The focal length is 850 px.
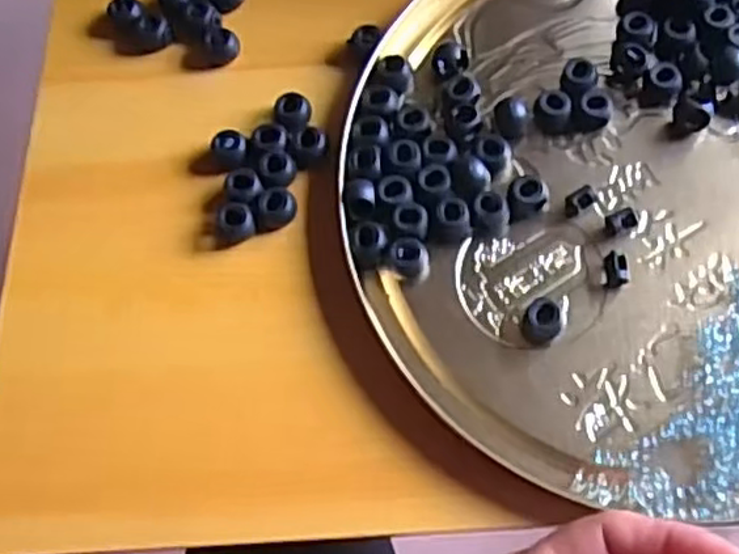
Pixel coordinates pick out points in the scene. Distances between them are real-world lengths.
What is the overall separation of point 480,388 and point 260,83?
0.185 m

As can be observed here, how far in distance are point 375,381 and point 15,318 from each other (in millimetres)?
158

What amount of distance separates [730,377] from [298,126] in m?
0.218

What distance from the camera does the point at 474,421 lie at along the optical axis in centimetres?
34.3

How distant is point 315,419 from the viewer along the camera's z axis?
0.357 m

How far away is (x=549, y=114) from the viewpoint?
0.377m

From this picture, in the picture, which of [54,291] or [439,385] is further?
[54,291]

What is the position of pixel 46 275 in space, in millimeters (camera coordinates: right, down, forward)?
(-139, -1, 387)

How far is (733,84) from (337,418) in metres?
0.234

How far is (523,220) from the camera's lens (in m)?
0.372

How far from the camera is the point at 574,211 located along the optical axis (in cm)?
36.6

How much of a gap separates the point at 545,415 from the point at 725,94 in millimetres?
173

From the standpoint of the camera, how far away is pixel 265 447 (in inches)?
14.02

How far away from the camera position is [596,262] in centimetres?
35.8

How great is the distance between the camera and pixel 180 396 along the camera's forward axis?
1.203ft

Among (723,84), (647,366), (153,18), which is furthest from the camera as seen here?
(153,18)

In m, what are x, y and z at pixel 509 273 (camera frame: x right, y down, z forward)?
(0.061, -0.002, 0.363)

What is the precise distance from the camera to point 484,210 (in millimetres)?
362

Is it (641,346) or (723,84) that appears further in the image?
(723,84)

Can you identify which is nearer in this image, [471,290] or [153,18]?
[471,290]

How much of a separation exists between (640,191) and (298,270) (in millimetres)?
156

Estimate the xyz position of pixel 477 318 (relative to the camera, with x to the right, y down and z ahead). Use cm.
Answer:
(4.6, 1.8, 35.7)

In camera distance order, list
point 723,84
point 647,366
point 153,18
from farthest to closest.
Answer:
1. point 153,18
2. point 723,84
3. point 647,366
